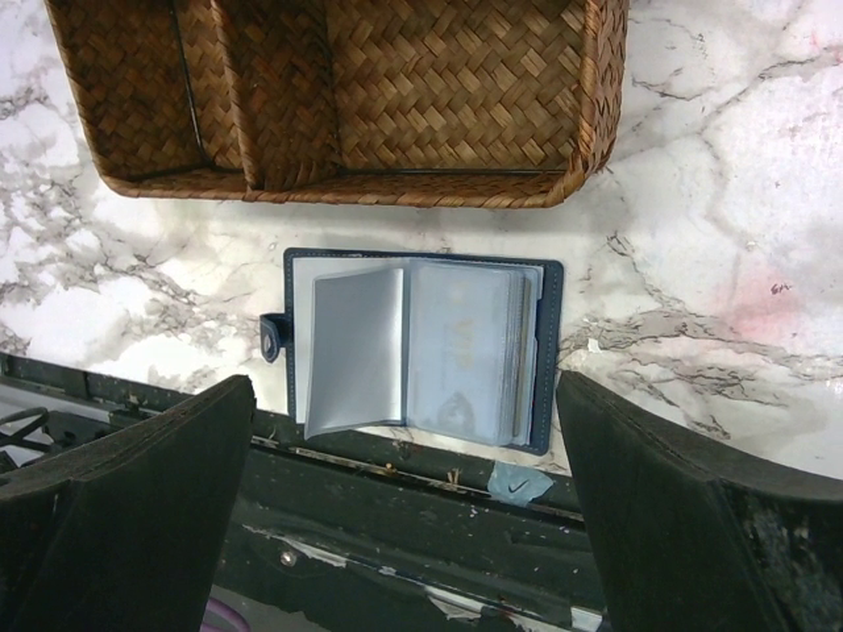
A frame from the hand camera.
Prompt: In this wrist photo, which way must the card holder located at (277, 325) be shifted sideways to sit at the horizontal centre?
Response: Right

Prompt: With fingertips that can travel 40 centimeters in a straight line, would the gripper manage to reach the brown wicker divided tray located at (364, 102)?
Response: Yes

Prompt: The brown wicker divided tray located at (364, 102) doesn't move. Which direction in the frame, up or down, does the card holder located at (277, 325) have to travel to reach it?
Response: Up

